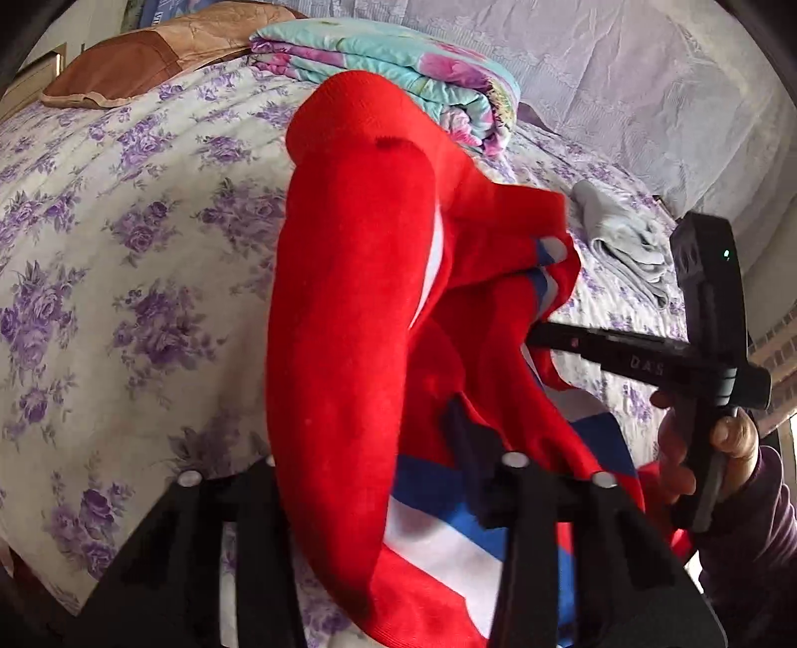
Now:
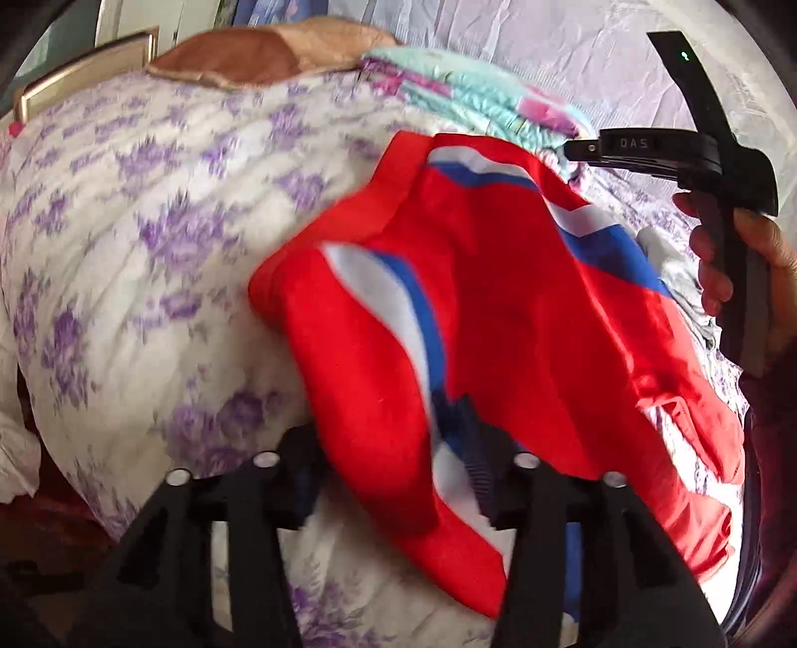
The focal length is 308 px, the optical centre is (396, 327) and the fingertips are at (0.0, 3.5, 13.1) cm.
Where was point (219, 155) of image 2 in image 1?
[63, 204]
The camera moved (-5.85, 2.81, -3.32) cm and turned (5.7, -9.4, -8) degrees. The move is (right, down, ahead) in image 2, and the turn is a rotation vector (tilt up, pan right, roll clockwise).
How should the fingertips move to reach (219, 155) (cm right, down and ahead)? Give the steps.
In image 1: (63, 204)
Lens distortion: too large to triangulate
Estimated depth ≈ 17.5 cm
Right of the camera ≈ -13.2 cm
Down from the camera ≈ -12.8 cm
From the fingertips = (right, down, depth) - fingertips = (-13.2, -12.8, 17.5) - (0.0, 3.5, 13.1) = (-13.2, -16.3, 4.4) cm
Between the fingers? no
